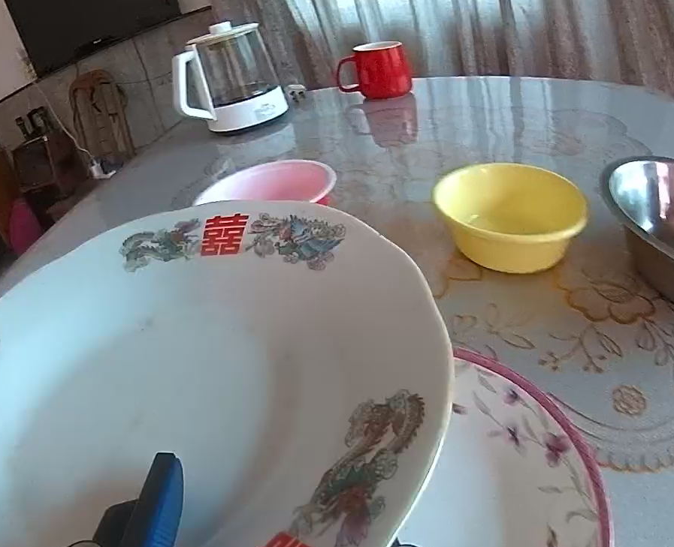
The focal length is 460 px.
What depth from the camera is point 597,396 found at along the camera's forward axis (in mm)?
213

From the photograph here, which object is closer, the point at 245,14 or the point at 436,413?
the point at 436,413

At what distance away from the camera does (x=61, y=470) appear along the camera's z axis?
0.413 feet

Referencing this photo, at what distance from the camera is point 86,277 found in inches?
6.91

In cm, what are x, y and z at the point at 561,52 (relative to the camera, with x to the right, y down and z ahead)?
(87.5, -84.4, 145.7)

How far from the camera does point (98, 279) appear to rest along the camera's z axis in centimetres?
17.6

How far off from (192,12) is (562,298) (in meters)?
2.051

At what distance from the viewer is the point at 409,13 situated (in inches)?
62.27

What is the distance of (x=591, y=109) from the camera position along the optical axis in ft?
1.874

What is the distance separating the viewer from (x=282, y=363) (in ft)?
0.462

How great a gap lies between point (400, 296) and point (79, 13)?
8.158ft

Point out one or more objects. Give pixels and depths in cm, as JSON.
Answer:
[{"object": "pink-rimmed floral plate", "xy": [533, 495], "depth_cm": 16.1}, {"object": "yellow bowl", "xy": [511, 214], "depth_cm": 35.3}]

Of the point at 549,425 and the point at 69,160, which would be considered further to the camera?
the point at 69,160

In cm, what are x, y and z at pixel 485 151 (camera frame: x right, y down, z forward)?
(16.6, -13.6, 48.2)

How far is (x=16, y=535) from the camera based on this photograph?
10.6 centimetres

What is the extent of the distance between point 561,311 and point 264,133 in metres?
0.514

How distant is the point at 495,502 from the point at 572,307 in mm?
149

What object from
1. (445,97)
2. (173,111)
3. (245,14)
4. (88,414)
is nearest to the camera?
(88,414)
